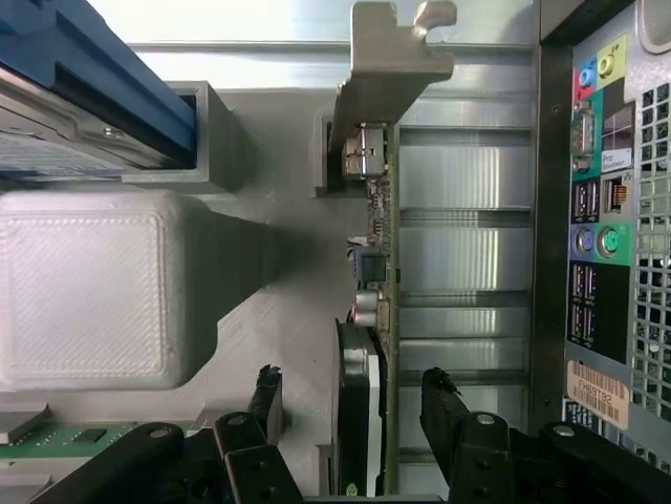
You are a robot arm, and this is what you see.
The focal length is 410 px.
the grey holder at (x=215, y=137) z distance from camera (mm): 162
the spot at pixel (x=550, y=324) or the metal bracket at (x=387, y=74) nearer camera: metal bracket at (x=387, y=74)
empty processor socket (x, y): Not visible.
the spot at pixel (x=194, y=246) z-depth (mm): 61
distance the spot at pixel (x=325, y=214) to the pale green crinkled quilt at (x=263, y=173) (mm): Not in the image.
gpu visible: YES.
